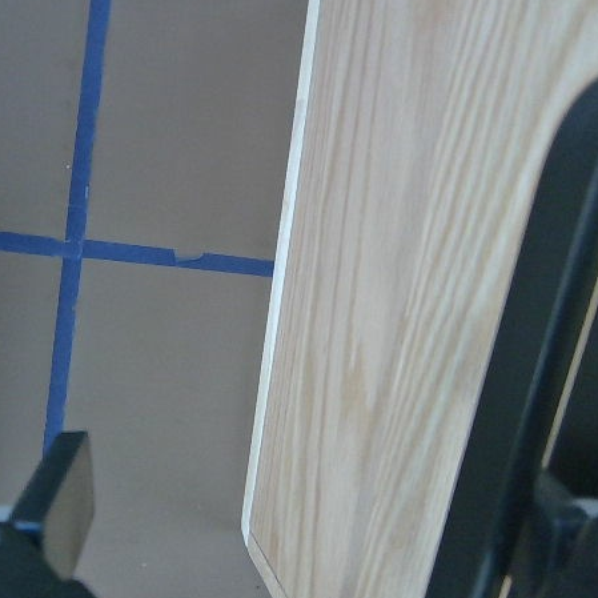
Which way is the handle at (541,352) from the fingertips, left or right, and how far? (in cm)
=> Right 4.1 cm
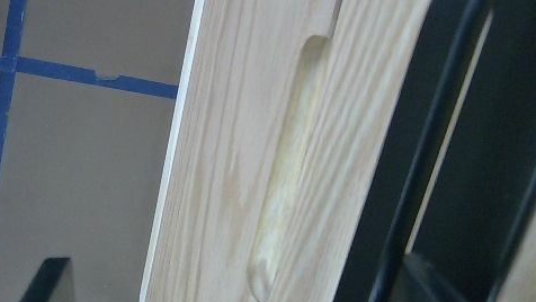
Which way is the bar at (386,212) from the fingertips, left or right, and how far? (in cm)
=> Right 3.6 cm
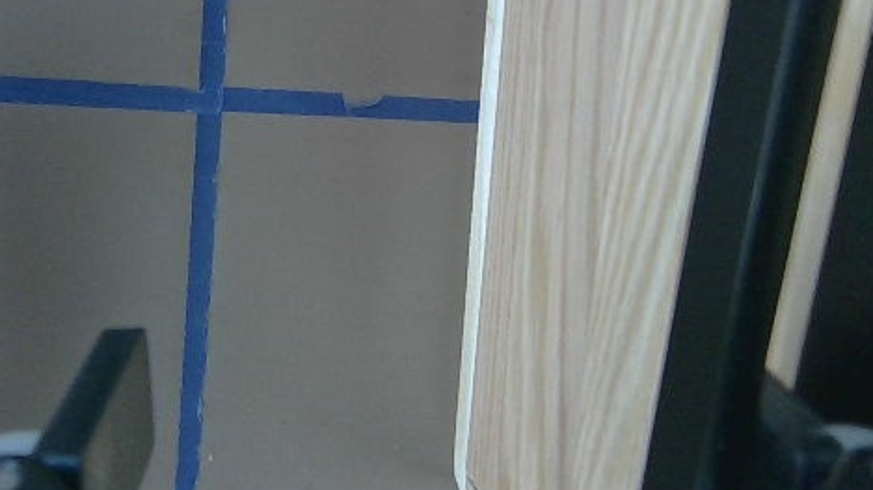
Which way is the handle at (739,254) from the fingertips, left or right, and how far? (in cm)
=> Right 3.9 cm
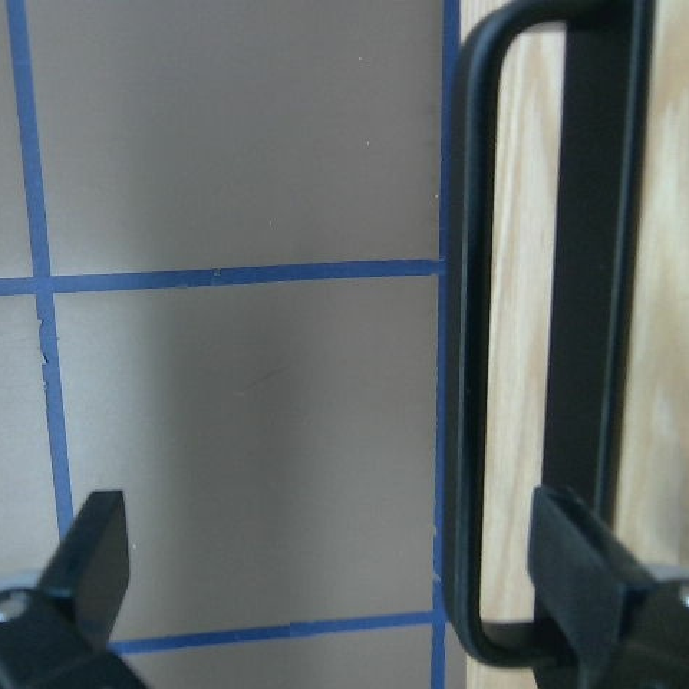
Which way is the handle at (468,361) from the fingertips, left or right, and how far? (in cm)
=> Right 3.2 cm
